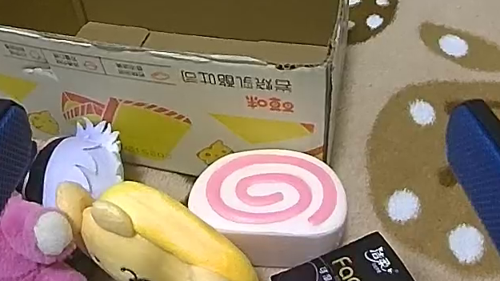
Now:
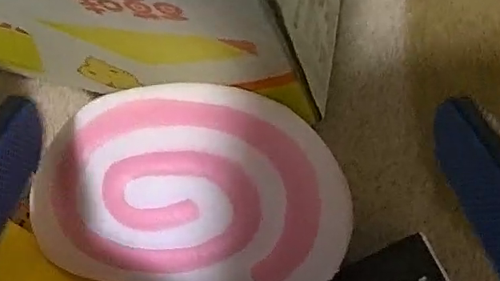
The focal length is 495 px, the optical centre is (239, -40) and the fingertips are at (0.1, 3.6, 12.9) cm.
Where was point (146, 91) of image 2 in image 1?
[254, 151]
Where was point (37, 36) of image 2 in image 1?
[192, 119]
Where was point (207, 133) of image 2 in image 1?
[286, 166]
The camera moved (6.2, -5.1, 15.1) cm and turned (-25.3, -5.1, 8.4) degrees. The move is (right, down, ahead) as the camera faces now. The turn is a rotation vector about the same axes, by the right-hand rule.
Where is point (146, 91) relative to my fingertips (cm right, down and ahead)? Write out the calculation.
In image 1: (254, 151)
Lens distortion: too large to triangulate
Depth ≈ 11.9 cm
Right of the camera ≈ -2.3 cm
Down from the camera ≈ 3.3 cm
Offset = (right, down, depth) - fingertips = (-2.3, 3.3, 11.9) - (0.1, 3.6, 12.9) = (-2.4, -0.3, -1.0) cm
Is that point where the fingertips would close? maybe
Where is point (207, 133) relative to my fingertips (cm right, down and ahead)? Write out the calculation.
In image 1: (286, 166)
Lens distortion: too large to triangulate
Depth ≈ 10.9 cm
Right of the camera ≈ -0.7 cm
Down from the camera ≈ 4.0 cm
Offset = (right, down, depth) - fingertips = (-0.7, 4.0, 10.9) - (0.1, 3.6, 12.9) = (-0.8, 0.4, -2.0) cm
Is that point where the fingertips would close? yes
